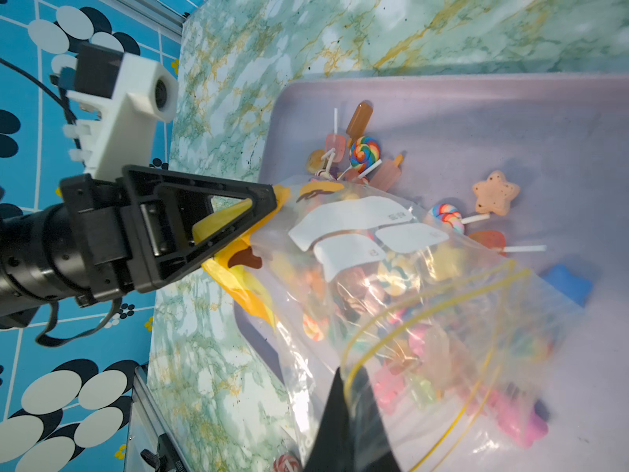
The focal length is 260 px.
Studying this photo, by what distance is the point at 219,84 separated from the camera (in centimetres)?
42.6

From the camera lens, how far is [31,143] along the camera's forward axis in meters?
0.505

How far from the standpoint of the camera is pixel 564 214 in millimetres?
125

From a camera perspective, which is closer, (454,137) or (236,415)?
(454,137)

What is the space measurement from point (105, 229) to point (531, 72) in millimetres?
259

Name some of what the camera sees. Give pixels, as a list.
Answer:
- ziploc bag [419,286]

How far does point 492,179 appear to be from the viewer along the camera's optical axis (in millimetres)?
144

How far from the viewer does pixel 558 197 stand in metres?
0.127

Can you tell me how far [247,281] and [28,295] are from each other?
147 mm

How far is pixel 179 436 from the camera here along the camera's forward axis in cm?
47.3

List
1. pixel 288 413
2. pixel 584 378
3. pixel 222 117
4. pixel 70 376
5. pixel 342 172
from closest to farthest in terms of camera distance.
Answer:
pixel 584 378, pixel 342 172, pixel 288 413, pixel 222 117, pixel 70 376

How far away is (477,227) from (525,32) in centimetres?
11.2

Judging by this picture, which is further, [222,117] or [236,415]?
[222,117]

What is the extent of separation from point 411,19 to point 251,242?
0.199 m

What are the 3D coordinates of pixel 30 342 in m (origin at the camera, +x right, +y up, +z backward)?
(-0.511, -0.179, -0.542)

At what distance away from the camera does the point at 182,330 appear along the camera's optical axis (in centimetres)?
47.9

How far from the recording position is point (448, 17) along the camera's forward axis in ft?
0.575

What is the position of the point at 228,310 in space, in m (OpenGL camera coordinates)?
(-0.113, -0.093, -0.369)
